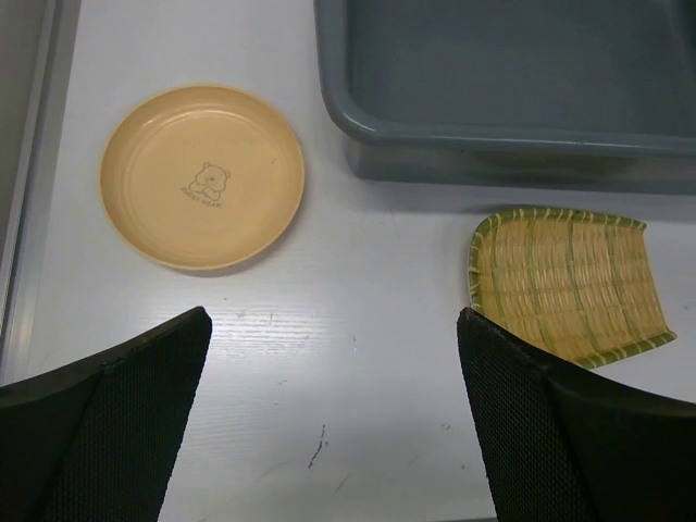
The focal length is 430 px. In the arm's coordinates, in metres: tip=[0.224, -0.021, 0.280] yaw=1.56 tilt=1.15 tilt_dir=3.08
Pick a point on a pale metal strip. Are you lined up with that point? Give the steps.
Pale metal strip: pixel (33, 163)
Going straight down, the gripper lands at: (309, 354)
Offset right in the picture ≈ -0.284 m
Offset up in the picture ≈ 0.182 m
Picture right, in the arm's axes = (cos(yaw), sin(yaw)) = (cos(1.56), sin(1.56)) = (0.011, 1.000)
Picture up, in the arm's axes = (-sin(yaw), cos(yaw)) = (-1.000, 0.011)
Move = offset right · picture right + offset up · picture up = -0.284 · (0.011, 1.000) + 0.182 · (-1.000, 0.011) = (-0.185, -0.282) m
Target = tip + move = (0.224, -0.021) + (-0.185, -0.282) = (0.039, -0.303) m
Length of the move = √((-0.185)² + (-0.282)²) = 0.337 m
Lined up (within 0.02 m)? 0.337 ≥ 0.02, so no
